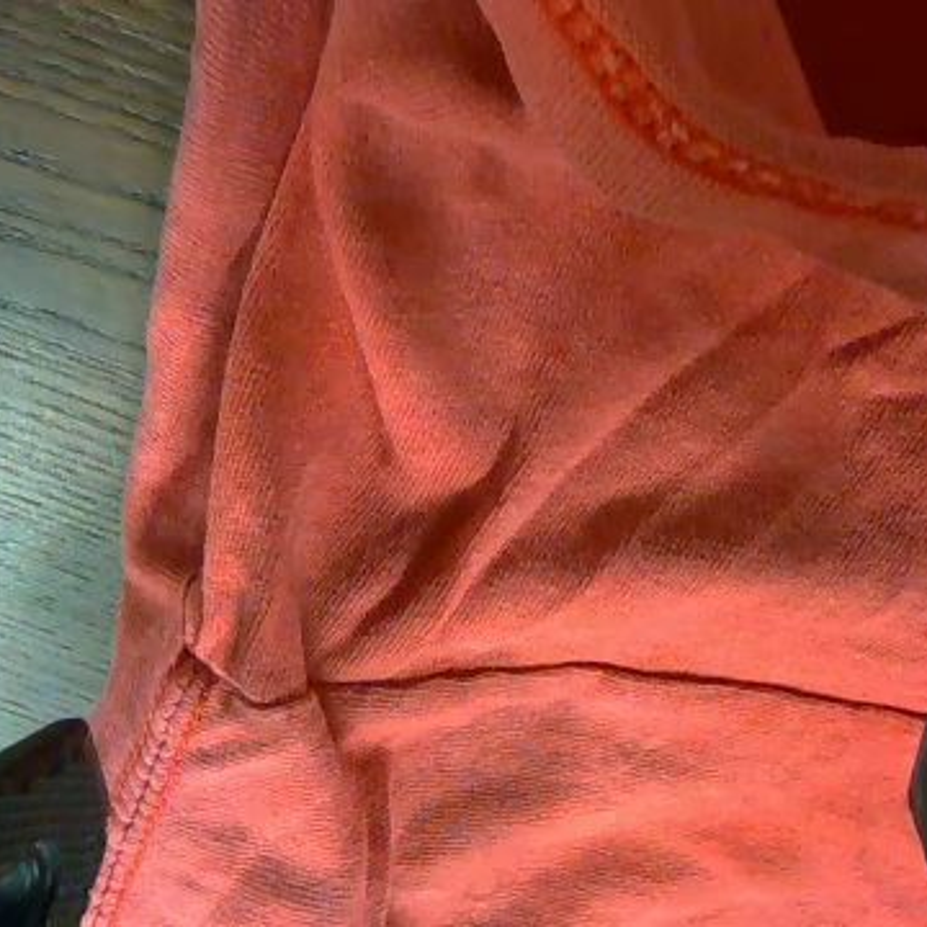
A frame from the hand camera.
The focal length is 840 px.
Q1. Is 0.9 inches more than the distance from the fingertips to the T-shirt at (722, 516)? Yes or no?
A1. No

